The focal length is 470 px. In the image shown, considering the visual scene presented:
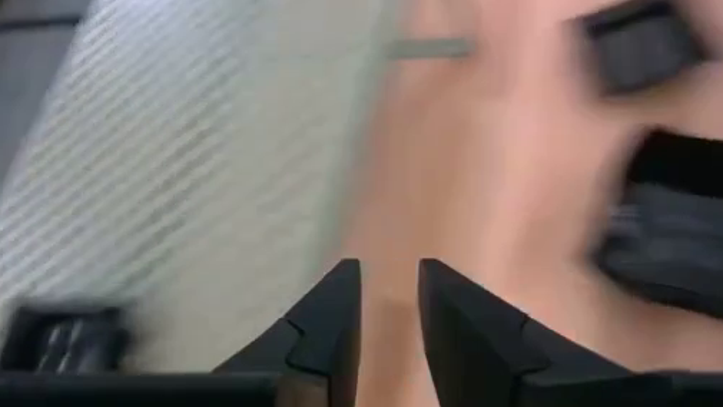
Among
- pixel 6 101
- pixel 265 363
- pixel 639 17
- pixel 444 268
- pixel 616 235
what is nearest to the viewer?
pixel 265 363

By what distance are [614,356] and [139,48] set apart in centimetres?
30.7

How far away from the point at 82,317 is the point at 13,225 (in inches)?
3.66

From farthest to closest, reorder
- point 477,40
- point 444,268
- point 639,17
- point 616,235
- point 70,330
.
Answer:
point 477,40 > point 639,17 > point 616,235 > point 70,330 > point 444,268

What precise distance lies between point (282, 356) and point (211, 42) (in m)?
0.213

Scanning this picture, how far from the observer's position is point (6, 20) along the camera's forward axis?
261.9 cm

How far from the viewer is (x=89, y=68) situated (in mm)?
271

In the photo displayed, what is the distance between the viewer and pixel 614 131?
0.279 metres

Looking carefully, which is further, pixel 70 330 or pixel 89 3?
pixel 89 3

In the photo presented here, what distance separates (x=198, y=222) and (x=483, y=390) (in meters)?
0.158

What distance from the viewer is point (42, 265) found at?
0.228 meters

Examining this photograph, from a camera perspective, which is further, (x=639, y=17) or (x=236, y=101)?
(x=639, y=17)

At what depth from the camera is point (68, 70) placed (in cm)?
27.9

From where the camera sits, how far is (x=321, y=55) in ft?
0.667

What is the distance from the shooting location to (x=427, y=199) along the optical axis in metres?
0.311

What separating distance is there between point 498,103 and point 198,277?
22.6 cm

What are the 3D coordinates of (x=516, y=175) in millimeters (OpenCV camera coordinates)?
(97, -18, 293)

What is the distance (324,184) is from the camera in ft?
0.592

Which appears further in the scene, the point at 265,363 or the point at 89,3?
the point at 89,3

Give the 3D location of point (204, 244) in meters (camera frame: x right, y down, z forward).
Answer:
(-0.066, 0.017, 0.193)

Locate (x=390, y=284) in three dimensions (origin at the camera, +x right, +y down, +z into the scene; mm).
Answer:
(18, 52, 301)

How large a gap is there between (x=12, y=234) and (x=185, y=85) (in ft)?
0.419

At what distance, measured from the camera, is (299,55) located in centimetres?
20.8
